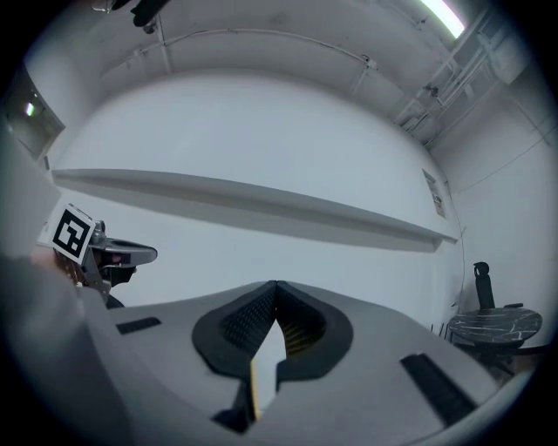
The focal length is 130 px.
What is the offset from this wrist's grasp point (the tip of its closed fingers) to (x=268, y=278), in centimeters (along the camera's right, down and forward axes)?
(-4.5, 22.5, 47.2)

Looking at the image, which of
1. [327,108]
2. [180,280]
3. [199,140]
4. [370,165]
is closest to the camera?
[180,280]

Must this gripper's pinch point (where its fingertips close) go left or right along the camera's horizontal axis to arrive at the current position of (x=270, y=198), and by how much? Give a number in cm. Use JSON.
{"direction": "left", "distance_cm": 3.5}

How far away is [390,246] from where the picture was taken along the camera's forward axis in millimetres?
773

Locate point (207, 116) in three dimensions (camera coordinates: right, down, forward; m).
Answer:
(-0.451, -0.640, 0.636)

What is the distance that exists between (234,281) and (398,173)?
1.36 m

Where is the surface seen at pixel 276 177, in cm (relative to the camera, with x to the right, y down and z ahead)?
(-1.1, -18.2, 56.2)

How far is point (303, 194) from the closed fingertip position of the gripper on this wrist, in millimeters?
495

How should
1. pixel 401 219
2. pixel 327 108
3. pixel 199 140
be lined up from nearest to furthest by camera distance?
pixel 199 140, pixel 401 219, pixel 327 108

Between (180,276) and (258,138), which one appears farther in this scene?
(258,138)

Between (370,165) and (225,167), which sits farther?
(370,165)

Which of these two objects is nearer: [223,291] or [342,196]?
[223,291]

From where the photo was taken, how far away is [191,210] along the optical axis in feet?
1.99

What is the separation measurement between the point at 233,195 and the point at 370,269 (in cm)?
91.5

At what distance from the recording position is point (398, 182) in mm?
771

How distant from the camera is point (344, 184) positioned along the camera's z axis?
628 mm

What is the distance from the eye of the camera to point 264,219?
26.17 inches

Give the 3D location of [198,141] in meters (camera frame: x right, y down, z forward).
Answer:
(-0.419, -0.400, 0.561)

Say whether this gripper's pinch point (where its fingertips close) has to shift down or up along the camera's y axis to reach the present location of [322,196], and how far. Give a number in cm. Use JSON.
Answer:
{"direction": "up", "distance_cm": 15.3}

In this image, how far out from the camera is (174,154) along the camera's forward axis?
51.3cm

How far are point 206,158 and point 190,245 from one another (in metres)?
0.41

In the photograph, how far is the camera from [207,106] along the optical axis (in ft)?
2.20

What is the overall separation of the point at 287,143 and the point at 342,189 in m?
0.38

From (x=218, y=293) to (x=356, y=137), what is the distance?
132.5 centimetres

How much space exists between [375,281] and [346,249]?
304 millimetres

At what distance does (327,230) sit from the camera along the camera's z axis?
714 mm

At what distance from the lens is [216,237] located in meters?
0.59
